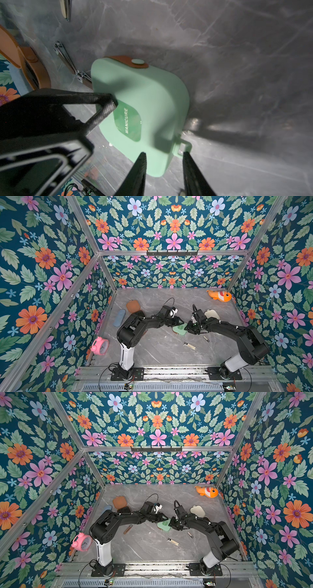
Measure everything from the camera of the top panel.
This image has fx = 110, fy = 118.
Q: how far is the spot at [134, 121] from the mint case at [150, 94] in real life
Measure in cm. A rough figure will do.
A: 3cm.
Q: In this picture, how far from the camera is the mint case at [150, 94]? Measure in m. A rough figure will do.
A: 0.08m.
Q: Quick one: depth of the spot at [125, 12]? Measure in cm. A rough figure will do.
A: 11cm.
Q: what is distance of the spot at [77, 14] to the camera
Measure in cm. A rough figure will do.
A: 14cm.
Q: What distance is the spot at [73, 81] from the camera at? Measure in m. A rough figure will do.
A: 0.21m.
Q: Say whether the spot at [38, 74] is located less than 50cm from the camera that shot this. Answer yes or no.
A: Yes.
